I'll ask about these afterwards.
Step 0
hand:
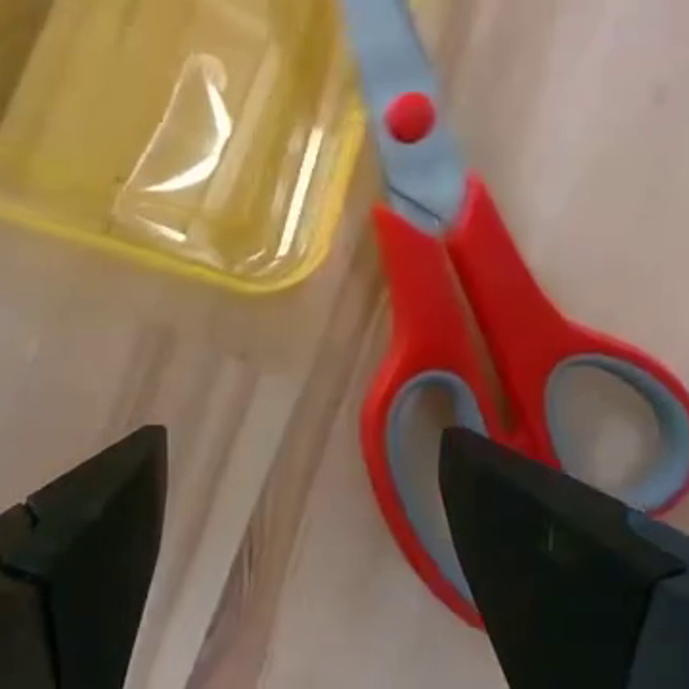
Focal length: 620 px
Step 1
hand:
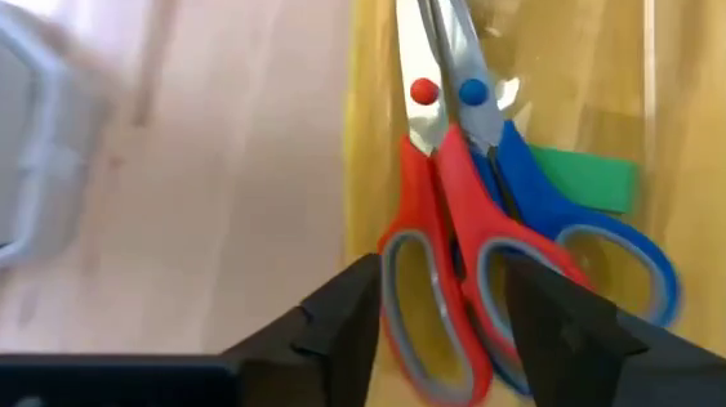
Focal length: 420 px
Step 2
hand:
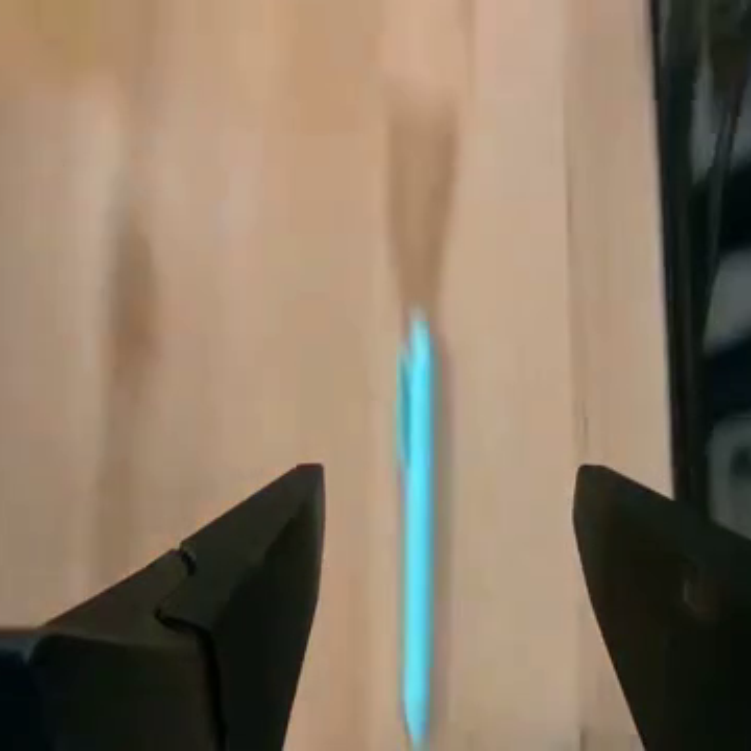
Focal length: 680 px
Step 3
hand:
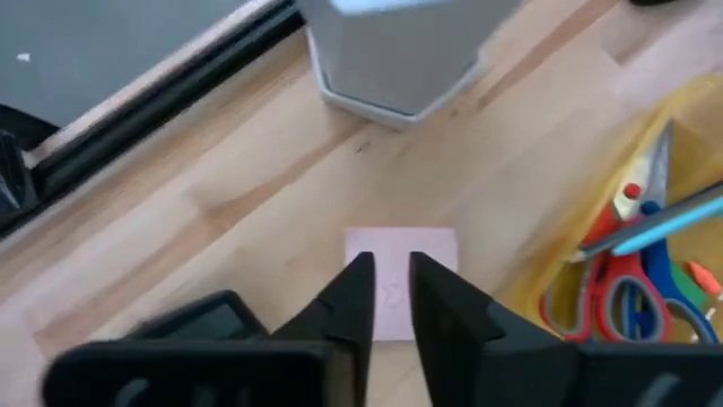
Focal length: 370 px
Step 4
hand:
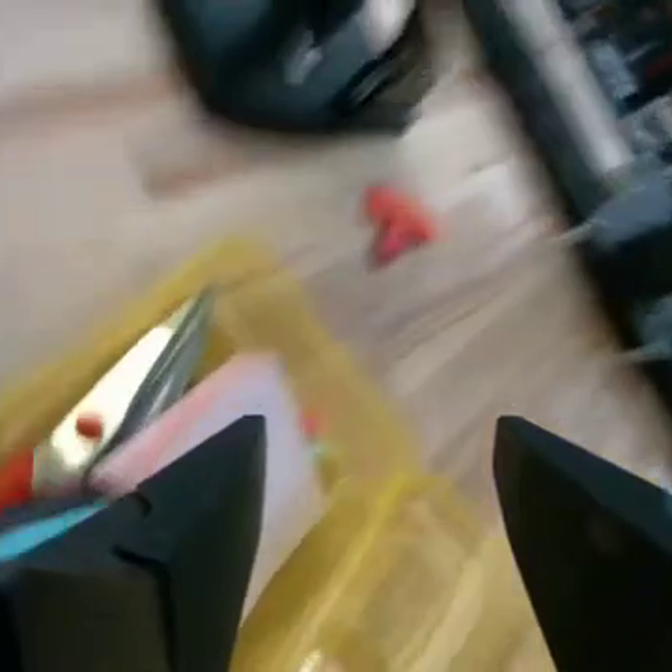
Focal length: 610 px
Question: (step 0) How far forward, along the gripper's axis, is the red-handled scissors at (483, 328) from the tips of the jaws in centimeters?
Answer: Estimated 3.9 cm.

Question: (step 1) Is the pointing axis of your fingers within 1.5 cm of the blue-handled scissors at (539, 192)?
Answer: No

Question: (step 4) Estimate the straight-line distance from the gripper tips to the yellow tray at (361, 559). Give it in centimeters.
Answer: 17.2 cm, roughly.

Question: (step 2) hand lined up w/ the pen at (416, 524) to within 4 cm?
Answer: No

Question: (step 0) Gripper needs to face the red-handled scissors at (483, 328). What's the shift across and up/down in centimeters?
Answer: 4.1 cm right and 1.2 cm up.

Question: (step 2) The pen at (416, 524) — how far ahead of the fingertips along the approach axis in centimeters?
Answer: Estimated 11.5 cm.

